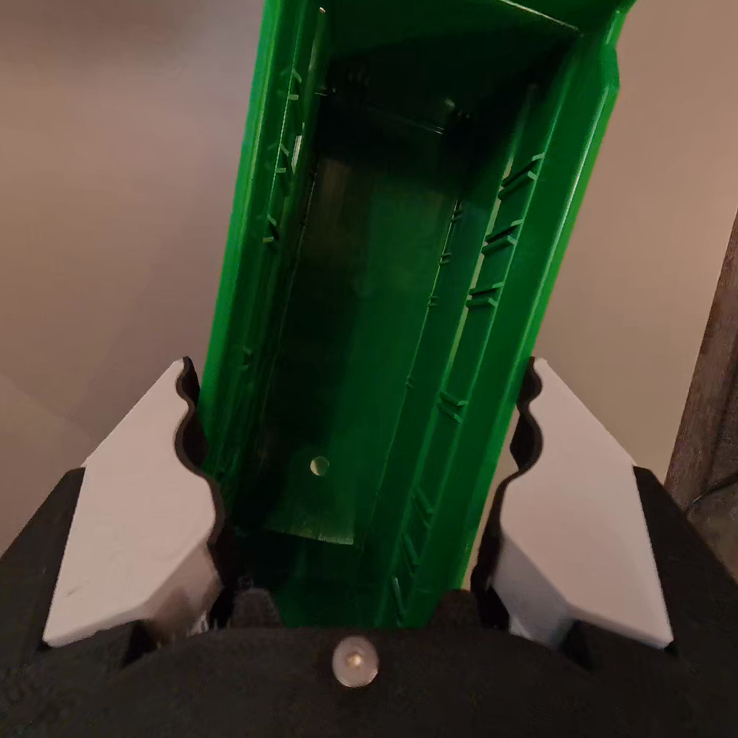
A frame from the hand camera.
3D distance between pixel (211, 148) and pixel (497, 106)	19.0 cm
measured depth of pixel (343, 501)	23.5 cm
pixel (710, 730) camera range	4.6 cm
